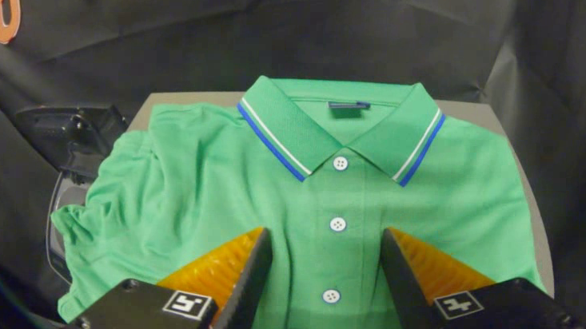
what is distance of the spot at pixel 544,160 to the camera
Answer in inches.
Estimated at 12.4 inches.

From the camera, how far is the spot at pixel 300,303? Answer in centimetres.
It's 11.1 centimetres away.

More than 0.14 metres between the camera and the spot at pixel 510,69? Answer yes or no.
Yes.

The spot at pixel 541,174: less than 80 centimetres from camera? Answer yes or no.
Yes.

